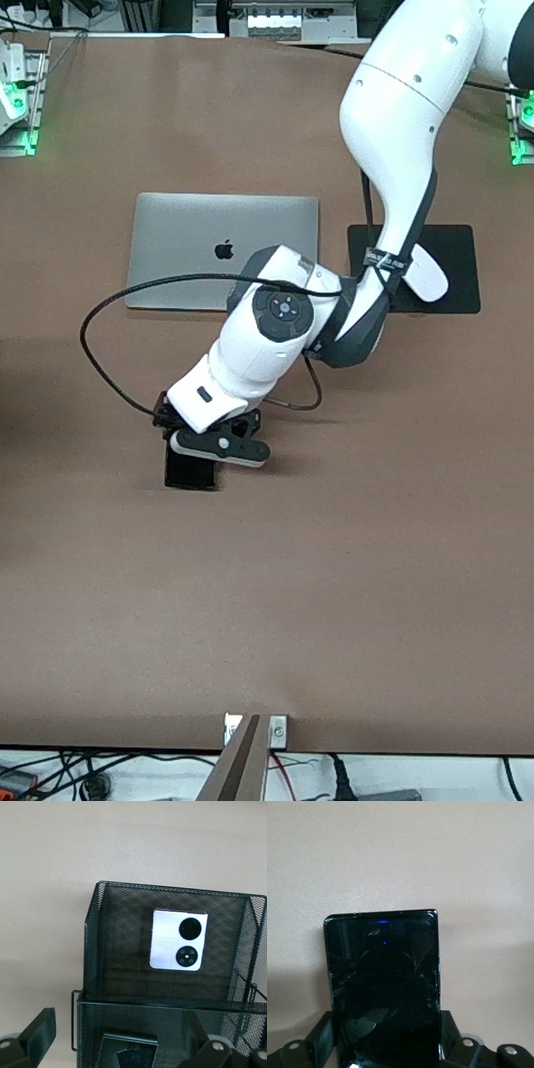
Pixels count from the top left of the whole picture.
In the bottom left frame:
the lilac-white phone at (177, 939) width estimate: 8 centimetres.
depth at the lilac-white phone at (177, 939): 30 centimetres.
